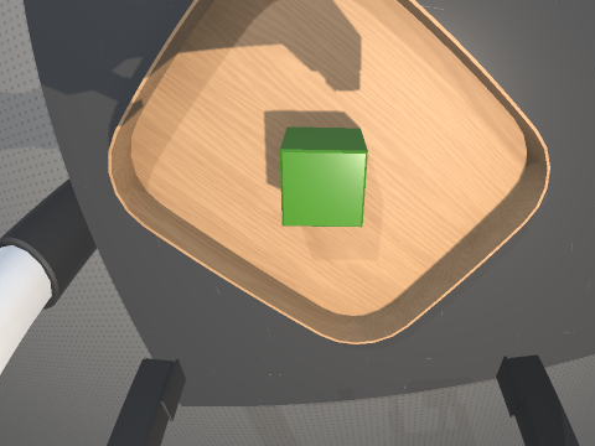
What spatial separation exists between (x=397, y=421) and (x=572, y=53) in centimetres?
156.2

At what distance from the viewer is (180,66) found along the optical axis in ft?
0.849

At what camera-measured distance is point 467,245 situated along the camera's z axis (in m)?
0.309

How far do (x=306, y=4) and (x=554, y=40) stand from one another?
0.601 ft

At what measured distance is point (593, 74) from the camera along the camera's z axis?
23.8cm

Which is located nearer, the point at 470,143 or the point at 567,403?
the point at 470,143

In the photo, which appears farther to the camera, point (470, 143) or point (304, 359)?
point (304, 359)

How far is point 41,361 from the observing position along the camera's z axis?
1.427 meters

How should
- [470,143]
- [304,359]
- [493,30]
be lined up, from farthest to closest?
[304,359] > [470,143] > [493,30]

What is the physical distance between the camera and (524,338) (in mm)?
376

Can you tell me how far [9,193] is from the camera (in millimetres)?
1032

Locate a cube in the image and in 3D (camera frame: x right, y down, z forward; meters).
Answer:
(322, 176), at (0.015, -0.028, 0.239)

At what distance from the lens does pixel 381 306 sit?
0.354 meters

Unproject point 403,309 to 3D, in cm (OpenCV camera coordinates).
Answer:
(9.2, 7.6, 33.6)

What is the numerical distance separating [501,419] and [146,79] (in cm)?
185.7

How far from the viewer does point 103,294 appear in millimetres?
1195

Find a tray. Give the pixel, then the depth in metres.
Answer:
[327, 76], 0.258 metres

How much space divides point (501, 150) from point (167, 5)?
266mm

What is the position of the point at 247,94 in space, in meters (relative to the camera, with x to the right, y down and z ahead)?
(-0.036, -0.089, 0.267)
